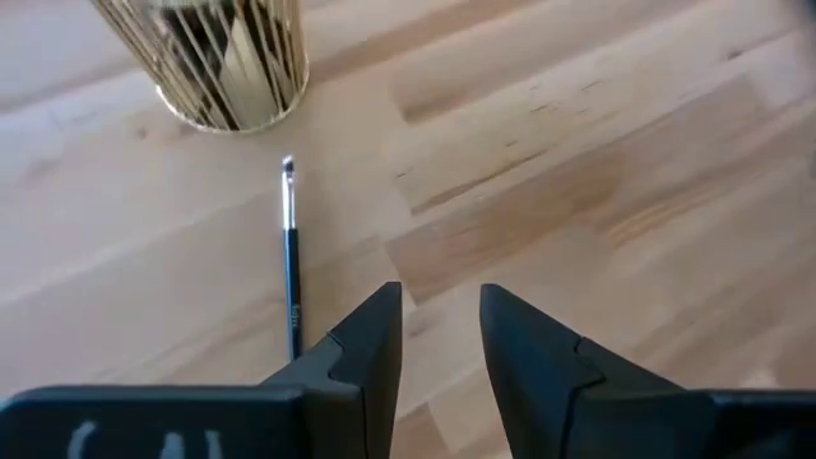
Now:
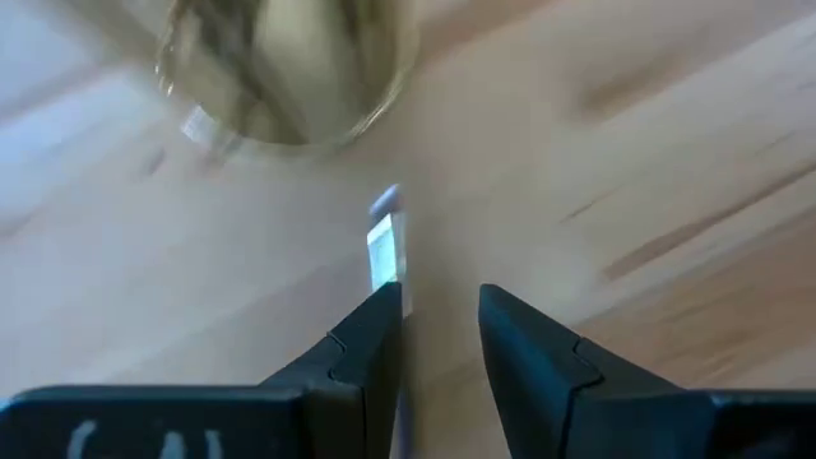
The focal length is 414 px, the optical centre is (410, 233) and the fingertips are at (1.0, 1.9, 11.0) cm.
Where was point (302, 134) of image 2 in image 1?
[238, 124]
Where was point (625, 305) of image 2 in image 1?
[425, 228]
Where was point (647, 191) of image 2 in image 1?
[438, 167]
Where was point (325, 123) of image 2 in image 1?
[254, 117]
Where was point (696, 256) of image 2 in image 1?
[465, 203]
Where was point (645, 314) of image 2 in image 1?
[435, 234]
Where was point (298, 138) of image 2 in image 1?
[236, 126]
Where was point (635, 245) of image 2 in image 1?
[431, 195]
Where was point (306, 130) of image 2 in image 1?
[240, 122]
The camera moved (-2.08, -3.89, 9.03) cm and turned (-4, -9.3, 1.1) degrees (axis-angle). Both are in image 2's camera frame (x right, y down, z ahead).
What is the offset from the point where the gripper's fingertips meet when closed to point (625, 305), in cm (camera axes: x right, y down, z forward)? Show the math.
Same point in image 1: (425, 228)
Lens distortion: small
Corrected for the turn = (425, 228) rotated by (4, 9.3, -1.1) degrees = (493, 198)
Parallax in x = 493 − 625 = -132 px
Pixels from centre = 493 − 410 = 83 px
Depth = (focal length × move right − pixels from centre × move ahead) / parallax = (414 × (-2.08) − 83 × 9.03) / (-132) = (-861.12 − 749.49) / (-132) = -1610.61 / (-132) = 12.2 cm
Right of the camera = (x − centre x) × depth / focal length = (625 − 410) × 12.2 / 414 = 6.3 cm
Down from the camera = (y − centre y) × depth / focal length = (305 − 233) × 12.2 / 414 = 2.1 cm
Offset = (right, down, depth) − fingertips = (6.3, 2.1, 12.2) − (1.0, 1.9, 11.0) = (5.3, 0.2, 1.2) cm
If I closed now, would that point be between the fingertips? no
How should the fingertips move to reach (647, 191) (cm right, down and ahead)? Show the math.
Same point in image 1: (438, 167)
Lens distortion: small
Corrected for the turn = (438, 167) rotated by (4, 9.3, -1.1) degrees = (506, 134)
Parallax in x = 506 − 647 = -141 px
Pixels from centre = 506 − 410 = 96 px
Depth = (focal length × move right − pixels from centre × move ahead) / parallax = (414 × (-2.08) − 96 × 9.03) / (-141) = (-861.12 − 866.88) / (-141) = -1728 / (-141) = 12.3 cm
Right of the camera = (x − centre x) × depth / focal length = (647 − 410) × 12.3 / 414 = 7.0 cm
Down from the camera = (y − centre y) × depth / focal length = (191 − 233) × 12.3 / 414 = -1.2 cm
Offset = (right, down, depth) − fingertips = (7.0, -1.2, 12.3) − (1.0, 1.9, 11.0) = (6.0, -3.1, 1.3) cm
If I closed now, would that point be between the fingertips? no
